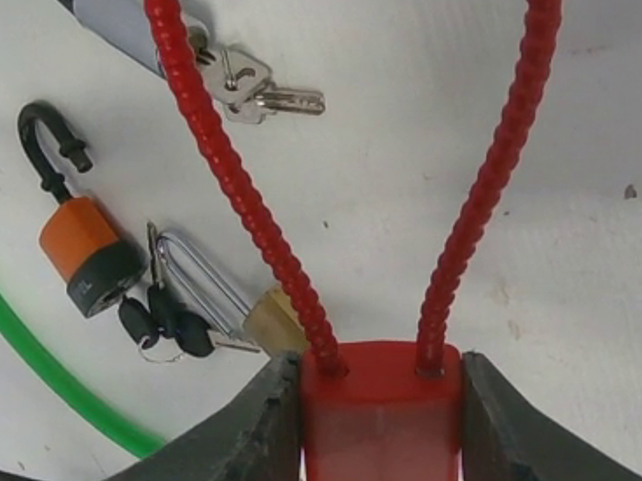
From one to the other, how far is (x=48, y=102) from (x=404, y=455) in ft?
0.767

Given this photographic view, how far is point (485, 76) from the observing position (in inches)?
6.89

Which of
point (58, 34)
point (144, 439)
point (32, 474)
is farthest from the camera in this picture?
point (32, 474)

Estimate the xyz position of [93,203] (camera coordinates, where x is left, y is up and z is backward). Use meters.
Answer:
(0.098, 0.015, -0.309)

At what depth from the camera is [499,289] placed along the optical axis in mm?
203

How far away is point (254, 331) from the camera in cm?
26.6

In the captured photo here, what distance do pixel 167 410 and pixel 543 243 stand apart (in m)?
0.254

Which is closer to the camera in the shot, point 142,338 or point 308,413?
point 308,413

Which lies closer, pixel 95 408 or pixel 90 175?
pixel 90 175

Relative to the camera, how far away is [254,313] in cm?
26.1

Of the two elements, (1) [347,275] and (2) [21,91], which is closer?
(1) [347,275]

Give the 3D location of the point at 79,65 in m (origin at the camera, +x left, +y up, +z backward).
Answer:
(0.092, 0.066, -0.275)

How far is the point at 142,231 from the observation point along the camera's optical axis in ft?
0.994

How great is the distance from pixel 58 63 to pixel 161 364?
0.495 feet

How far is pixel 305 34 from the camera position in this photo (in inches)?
8.02

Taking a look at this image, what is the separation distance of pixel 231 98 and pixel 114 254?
0.394ft

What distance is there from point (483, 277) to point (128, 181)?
0.522ft

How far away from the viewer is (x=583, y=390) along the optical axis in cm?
20.1

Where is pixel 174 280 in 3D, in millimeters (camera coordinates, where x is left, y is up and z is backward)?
(64, -18, -307)

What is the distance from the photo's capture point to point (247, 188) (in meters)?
0.119

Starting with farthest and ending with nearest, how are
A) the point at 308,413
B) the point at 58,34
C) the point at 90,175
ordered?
the point at 90,175 > the point at 58,34 > the point at 308,413

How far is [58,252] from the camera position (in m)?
0.312

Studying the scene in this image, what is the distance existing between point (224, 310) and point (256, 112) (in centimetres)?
9.9
